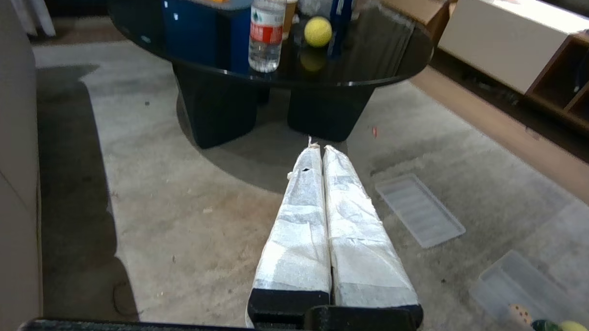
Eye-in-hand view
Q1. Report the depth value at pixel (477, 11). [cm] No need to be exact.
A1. 170 cm

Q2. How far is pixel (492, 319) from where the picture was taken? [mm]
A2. 801 mm

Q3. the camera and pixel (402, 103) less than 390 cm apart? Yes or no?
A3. yes

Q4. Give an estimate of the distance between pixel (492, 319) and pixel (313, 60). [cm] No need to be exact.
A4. 79 cm

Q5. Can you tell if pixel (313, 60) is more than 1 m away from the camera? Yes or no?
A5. no

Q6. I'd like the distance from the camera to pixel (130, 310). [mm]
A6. 682 mm

